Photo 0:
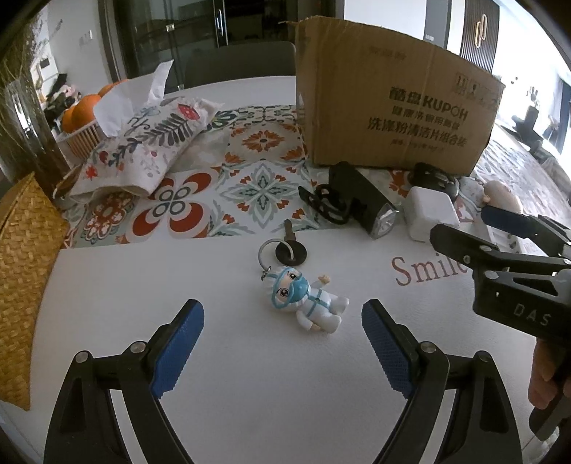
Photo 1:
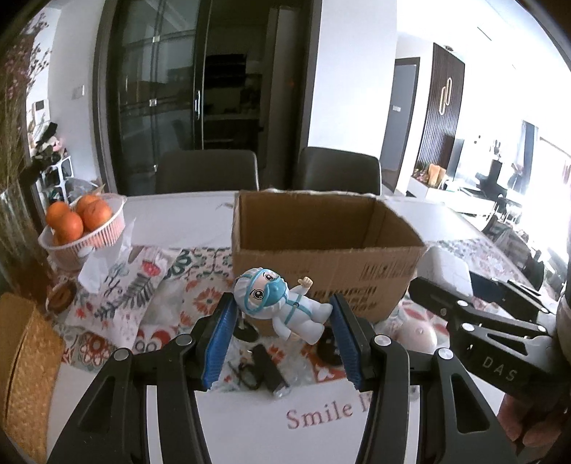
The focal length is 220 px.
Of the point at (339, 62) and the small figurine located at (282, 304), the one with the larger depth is the point at (339, 62).
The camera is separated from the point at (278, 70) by 131.7 centimeters.
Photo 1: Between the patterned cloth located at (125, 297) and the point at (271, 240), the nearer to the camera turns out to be the patterned cloth located at (125, 297).
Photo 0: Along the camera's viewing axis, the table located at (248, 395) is 10.3 centimeters out.
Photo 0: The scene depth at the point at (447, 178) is 18.4 centimeters.
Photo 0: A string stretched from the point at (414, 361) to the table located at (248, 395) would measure 9.3 centimeters.
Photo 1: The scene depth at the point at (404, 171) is 273.3 centimeters.
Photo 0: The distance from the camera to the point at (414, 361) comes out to 6.0 centimeters.
